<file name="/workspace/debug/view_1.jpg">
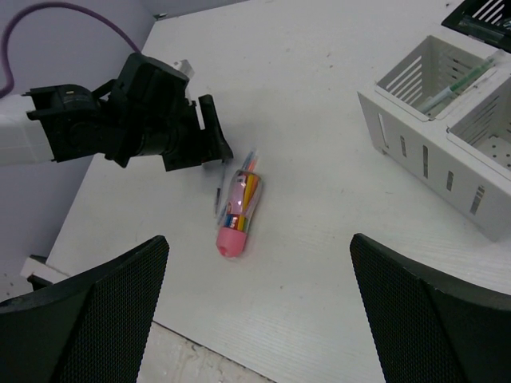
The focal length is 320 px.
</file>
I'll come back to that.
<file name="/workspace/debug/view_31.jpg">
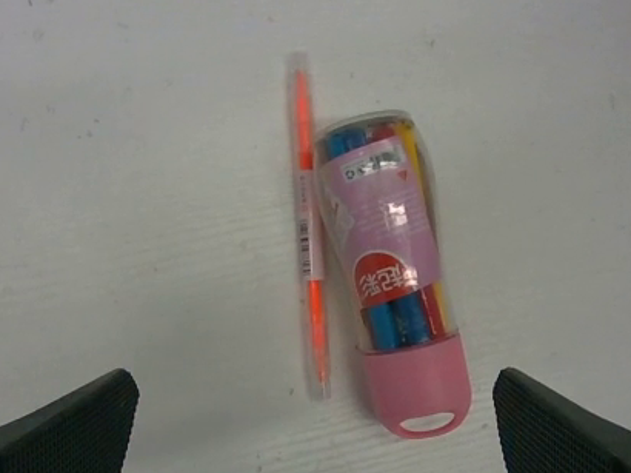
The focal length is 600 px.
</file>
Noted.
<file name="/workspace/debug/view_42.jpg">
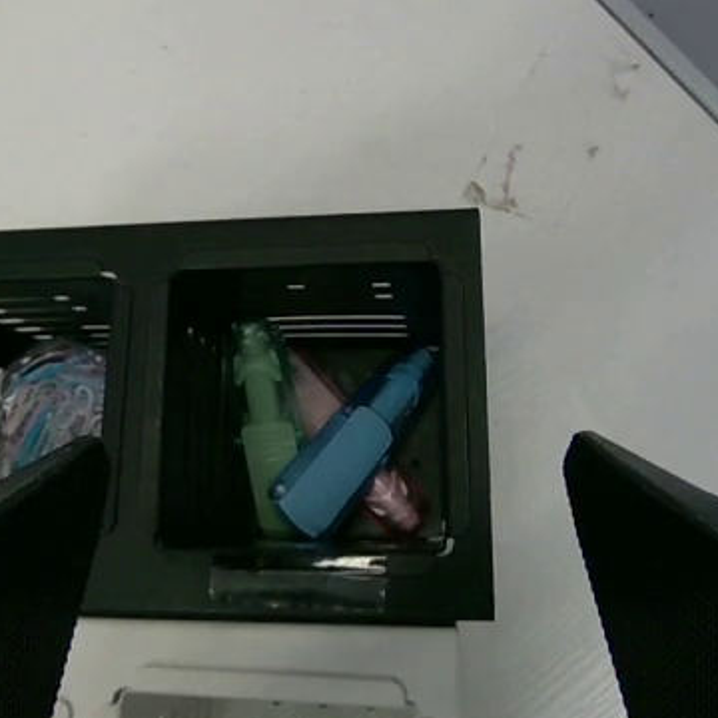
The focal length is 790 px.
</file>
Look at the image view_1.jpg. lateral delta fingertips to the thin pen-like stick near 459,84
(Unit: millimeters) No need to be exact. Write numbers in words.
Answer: one hundred ninety-eight millimetres right
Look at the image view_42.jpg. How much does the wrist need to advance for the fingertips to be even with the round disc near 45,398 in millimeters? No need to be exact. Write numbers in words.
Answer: eighty millimetres
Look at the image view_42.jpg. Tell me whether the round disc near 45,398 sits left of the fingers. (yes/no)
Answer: yes
